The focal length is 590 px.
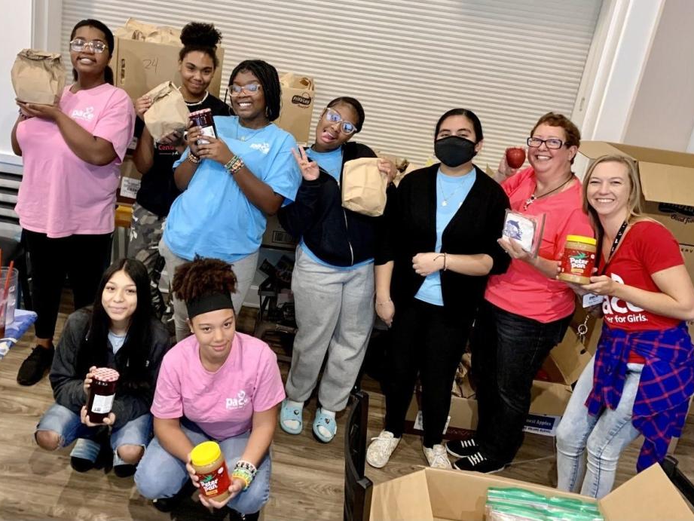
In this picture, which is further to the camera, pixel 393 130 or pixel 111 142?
pixel 393 130

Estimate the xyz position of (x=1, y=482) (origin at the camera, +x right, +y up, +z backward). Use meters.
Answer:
(-1.29, -0.83, -2.17)

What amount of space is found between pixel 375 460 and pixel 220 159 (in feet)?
4.70

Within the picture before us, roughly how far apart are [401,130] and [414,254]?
1.53 meters

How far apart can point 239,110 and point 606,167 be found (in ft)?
4.24

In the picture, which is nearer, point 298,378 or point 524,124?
point 298,378

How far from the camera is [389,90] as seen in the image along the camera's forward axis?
11.6 feet

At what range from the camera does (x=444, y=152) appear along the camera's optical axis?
2.19 metres

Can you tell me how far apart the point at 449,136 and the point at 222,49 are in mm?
1276

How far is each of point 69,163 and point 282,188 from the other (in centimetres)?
94

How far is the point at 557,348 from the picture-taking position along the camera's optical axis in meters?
3.02

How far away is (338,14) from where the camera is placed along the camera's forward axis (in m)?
3.42

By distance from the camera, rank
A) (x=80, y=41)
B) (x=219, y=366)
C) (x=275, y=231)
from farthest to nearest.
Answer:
(x=275, y=231)
(x=80, y=41)
(x=219, y=366)

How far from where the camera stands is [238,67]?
2172 mm

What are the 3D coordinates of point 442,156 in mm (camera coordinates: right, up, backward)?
(357, 389, -2197)

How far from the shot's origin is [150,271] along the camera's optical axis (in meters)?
2.83

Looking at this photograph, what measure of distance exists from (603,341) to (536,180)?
645 millimetres

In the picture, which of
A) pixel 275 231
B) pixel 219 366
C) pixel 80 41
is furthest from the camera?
pixel 275 231

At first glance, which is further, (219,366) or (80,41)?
(80,41)

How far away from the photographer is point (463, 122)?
216 cm

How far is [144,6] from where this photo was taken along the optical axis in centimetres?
343

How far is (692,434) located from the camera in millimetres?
3108

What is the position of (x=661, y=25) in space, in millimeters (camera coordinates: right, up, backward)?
(1659, 1239, -3108)
